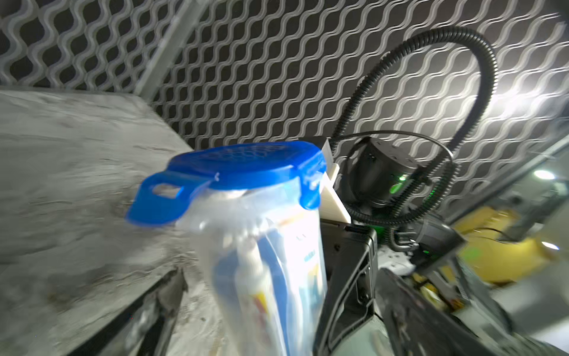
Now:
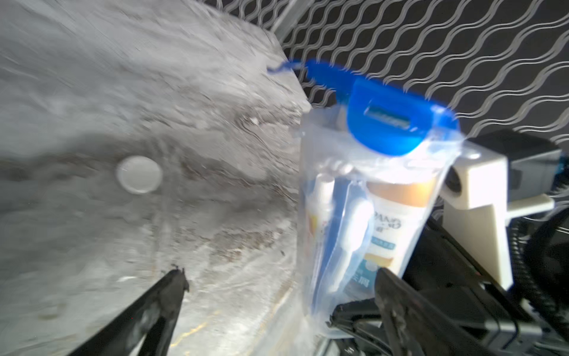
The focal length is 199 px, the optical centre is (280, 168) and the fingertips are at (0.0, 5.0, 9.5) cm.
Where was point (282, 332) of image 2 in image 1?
out of view
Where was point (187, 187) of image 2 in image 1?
[63, 322]
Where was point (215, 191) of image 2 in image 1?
[106, 304]
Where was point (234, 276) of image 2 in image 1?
out of view
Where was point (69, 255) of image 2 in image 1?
out of view
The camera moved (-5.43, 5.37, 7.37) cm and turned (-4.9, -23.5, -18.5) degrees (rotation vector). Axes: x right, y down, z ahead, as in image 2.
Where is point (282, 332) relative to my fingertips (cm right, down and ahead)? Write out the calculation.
Same point in image 1: out of view, so can't triangulate
Depth by eye ≈ 29.6 cm
Right of the camera ≈ 0.3 cm
Down from the camera ≈ 22.8 cm
Offset = (right, down, depth) - fingertips = (0.3, 22.8, 29.6) - (0.0, 5.0, 9.5) = (0.3, 17.8, 20.1) cm
Between the fingers? no
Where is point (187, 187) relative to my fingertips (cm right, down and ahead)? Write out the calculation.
Same point in image 1: (63, 322)
Lens distortion: small, but non-square pixels can throw off triangulation
Depth by eye ≈ 28.4 cm
Right of the camera = (x - centre x) · depth / focal length = (187 - 280) · 28.4 / 199 = -13.3 cm
Down from the camera = (y - centre y) · depth / focal length = (187 - 168) · 28.4 / 199 = 2.7 cm
Offset = (right, down, depth) - fingertips = (-13.3, 2.7, 28.4) - (0.0, 5.0, 9.5) = (-13.3, -2.3, 18.9) cm
Between the fingers? no
